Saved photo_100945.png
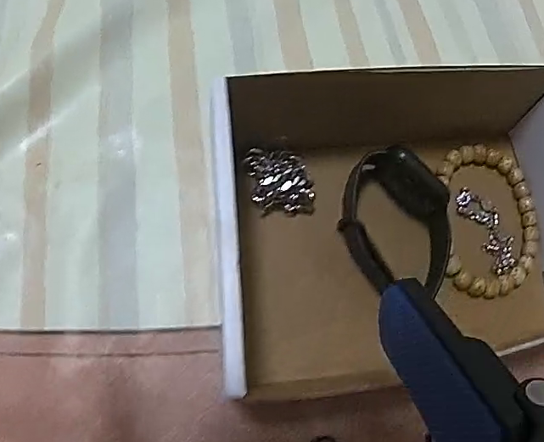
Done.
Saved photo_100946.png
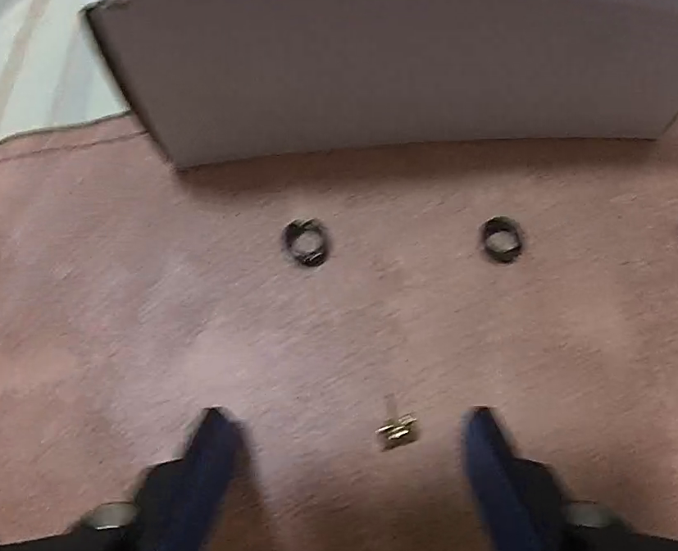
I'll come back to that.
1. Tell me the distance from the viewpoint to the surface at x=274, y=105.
13.4 centimetres
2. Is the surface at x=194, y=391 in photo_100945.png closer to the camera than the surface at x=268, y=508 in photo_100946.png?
no
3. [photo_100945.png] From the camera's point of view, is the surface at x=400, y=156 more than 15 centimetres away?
yes
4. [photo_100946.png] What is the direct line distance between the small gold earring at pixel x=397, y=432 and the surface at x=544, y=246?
7.2 centimetres
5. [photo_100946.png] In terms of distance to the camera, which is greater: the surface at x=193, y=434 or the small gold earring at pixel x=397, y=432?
the small gold earring at pixel x=397, y=432
